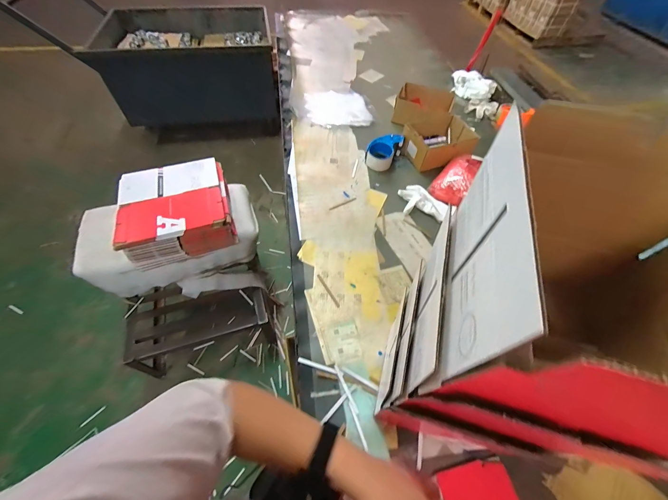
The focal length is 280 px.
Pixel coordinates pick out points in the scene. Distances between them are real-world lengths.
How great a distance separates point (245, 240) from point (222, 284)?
26.1 centimetres

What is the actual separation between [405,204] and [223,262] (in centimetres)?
73.4

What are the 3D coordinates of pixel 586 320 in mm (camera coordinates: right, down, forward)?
(279, 78, 313)

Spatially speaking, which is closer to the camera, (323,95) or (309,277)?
(309,277)

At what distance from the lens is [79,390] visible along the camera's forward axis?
1285 millimetres

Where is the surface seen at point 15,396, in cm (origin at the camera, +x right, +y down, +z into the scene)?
(-134.4, 62.1, 119.8)

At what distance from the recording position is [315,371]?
570 millimetres

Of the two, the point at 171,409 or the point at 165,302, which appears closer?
the point at 171,409

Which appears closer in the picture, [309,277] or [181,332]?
[309,277]

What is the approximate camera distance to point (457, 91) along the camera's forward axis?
4.032 feet

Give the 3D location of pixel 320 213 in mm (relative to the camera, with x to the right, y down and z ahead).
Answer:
(-39, -105, 816)

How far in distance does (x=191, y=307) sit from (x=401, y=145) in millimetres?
1114

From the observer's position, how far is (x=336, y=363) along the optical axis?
581 millimetres

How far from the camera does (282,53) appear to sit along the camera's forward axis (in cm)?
134.6

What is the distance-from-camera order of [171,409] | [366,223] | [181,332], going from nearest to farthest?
[171,409]
[366,223]
[181,332]

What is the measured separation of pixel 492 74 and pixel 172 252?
1578 mm

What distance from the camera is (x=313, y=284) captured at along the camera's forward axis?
686mm

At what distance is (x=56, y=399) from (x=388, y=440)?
62.44 inches

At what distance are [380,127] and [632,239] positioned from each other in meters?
0.912

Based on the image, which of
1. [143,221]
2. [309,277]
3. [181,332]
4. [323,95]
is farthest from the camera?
[181,332]

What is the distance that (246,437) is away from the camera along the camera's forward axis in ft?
0.998

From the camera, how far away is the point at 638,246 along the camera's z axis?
27.0 cm

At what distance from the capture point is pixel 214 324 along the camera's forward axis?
133.8cm
